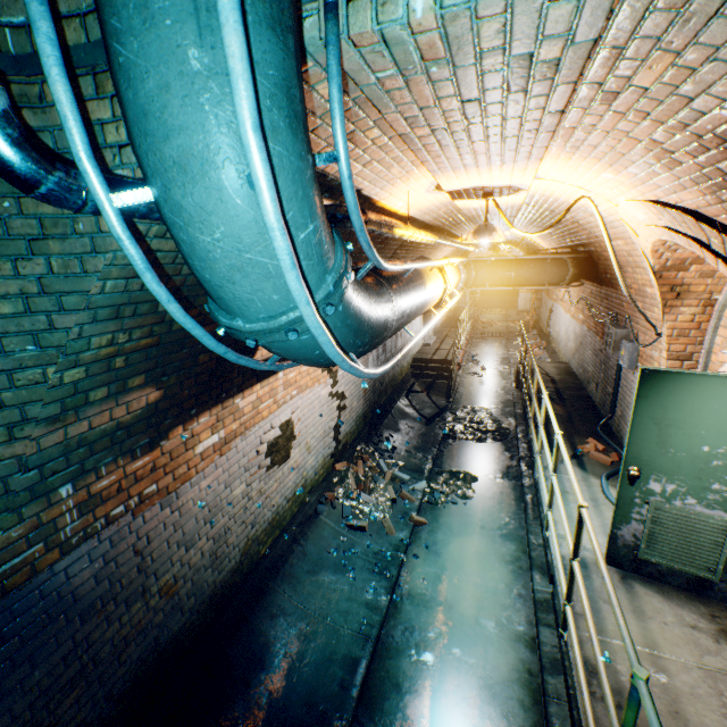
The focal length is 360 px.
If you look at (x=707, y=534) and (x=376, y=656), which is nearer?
(x=707, y=534)

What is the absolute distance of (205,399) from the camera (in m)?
3.23

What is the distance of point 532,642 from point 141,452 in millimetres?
4438

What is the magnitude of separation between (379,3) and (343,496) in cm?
577

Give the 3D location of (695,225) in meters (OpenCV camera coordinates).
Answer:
(2.36, -0.98, 2.58)

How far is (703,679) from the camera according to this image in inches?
107

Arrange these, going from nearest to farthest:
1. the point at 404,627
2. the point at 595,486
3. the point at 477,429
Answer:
the point at 404,627 → the point at 595,486 → the point at 477,429

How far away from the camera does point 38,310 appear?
1858 millimetres

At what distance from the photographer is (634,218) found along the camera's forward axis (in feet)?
11.0

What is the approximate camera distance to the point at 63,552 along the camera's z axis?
2.26 metres

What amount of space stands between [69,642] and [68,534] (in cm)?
74

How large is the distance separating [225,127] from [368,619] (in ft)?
15.8

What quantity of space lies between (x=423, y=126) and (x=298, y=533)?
4.88 metres

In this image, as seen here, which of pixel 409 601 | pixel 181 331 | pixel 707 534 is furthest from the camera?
pixel 409 601

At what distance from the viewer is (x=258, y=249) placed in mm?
1000

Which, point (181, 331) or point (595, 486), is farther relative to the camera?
point (595, 486)

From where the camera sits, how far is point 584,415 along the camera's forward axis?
723cm

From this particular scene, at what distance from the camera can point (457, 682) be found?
3641mm

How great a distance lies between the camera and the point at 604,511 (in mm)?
4520

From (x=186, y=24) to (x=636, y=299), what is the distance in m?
6.35

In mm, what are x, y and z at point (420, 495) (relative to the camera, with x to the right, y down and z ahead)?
(996, 2298, 6312)

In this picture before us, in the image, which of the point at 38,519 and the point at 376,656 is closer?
the point at 38,519

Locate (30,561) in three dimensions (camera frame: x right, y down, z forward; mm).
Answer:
(-1915, 1139, 2088)
